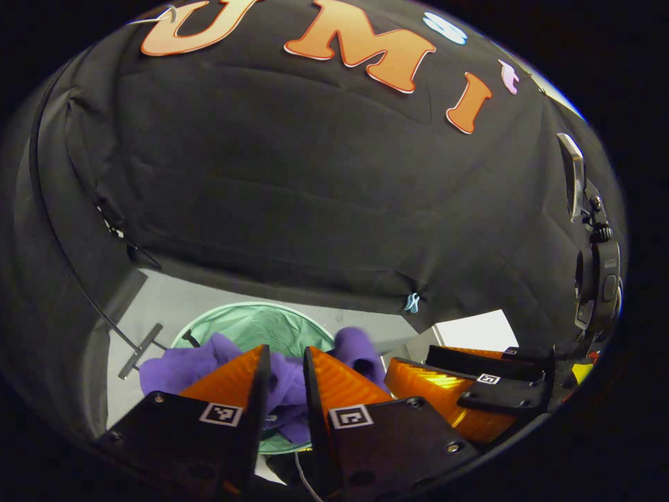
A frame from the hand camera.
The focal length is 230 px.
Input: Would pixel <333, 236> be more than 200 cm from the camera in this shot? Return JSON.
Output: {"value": false}
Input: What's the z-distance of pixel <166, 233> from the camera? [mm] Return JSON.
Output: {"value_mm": 668}
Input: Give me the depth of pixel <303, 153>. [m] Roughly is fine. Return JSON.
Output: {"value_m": 0.56}
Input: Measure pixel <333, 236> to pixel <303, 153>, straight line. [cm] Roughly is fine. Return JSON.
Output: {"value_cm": 36}
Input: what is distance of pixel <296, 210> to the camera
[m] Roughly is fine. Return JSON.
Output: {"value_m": 0.70}
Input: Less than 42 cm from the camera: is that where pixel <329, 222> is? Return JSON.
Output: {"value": false}
